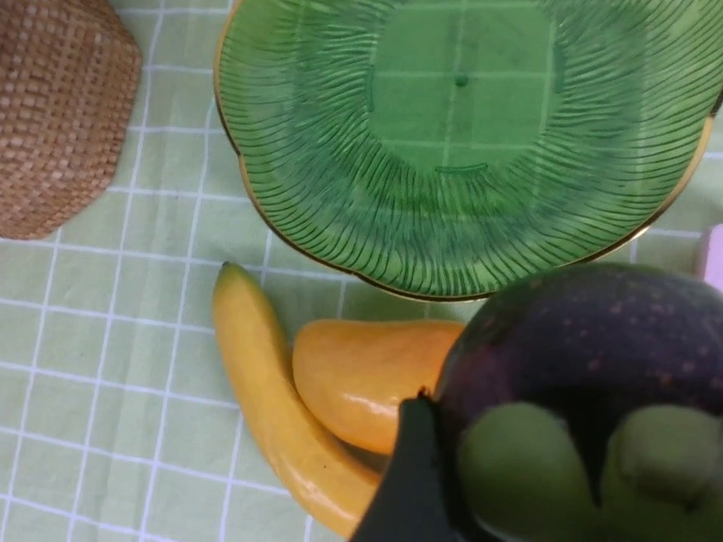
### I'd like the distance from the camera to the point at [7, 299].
0.445 m

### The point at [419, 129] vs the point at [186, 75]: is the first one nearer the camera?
yes

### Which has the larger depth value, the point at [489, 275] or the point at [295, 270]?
the point at [295, 270]

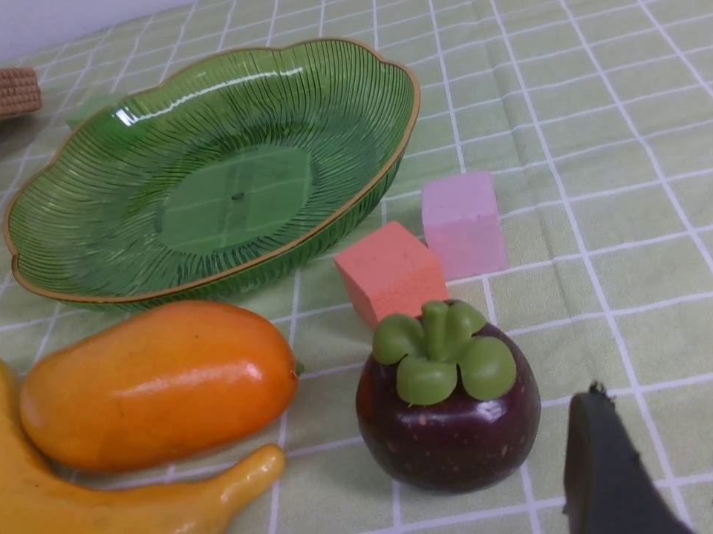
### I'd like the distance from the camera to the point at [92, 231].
0.437 m

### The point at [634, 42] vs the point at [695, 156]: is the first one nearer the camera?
no

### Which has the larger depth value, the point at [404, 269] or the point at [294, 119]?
the point at [294, 119]

